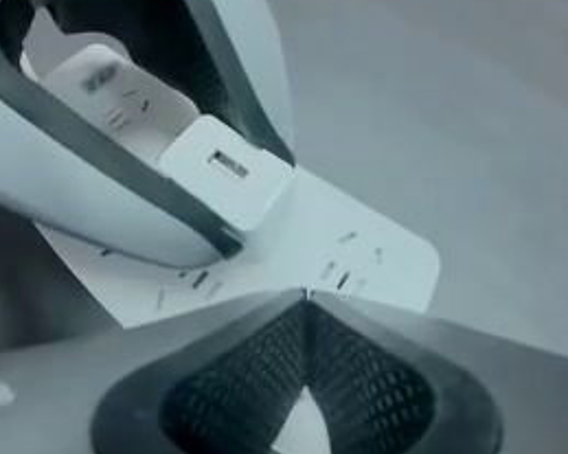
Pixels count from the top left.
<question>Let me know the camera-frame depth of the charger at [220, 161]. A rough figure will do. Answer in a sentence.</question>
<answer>The charger at [220, 161] appears at a camera distance of 100 mm.</answer>
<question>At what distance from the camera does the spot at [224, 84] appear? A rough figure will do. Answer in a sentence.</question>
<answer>The spot at [224, 84] appears at a camera distance of 95 mm.</answer>
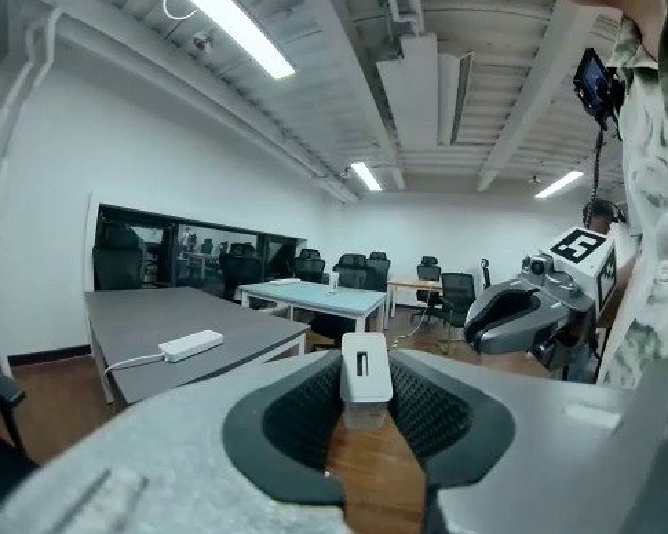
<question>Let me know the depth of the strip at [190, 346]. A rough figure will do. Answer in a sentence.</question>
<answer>The strip at [190, 346] appears at a camera distance of 565 mm.</answer>
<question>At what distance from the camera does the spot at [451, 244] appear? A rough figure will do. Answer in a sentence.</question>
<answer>The spot at [451, 244] appears at a camera distance of 3446 mm.</answer>
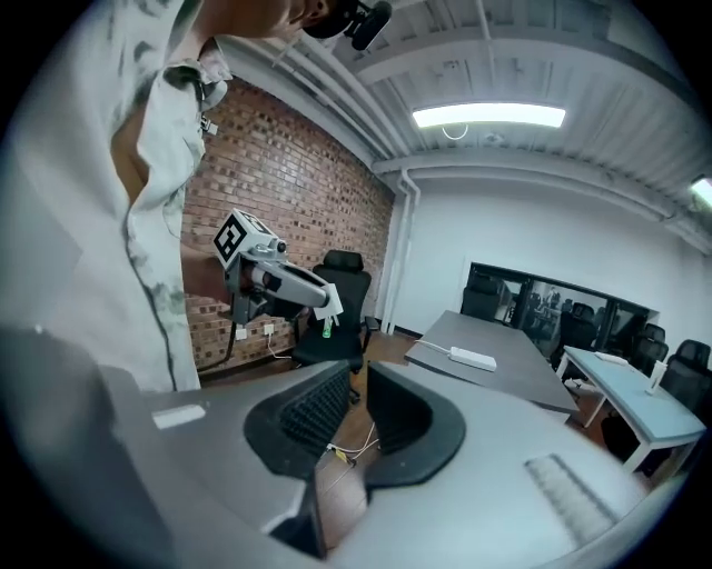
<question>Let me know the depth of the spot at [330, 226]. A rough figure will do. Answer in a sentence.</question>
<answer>The spot at [330, 226] appears at a camera distance of 1640 mm.</answer>
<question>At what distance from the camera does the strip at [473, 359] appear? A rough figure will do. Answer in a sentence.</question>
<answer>The strip at [473, 359] appears at a camera distance of 585 mm.</answer>
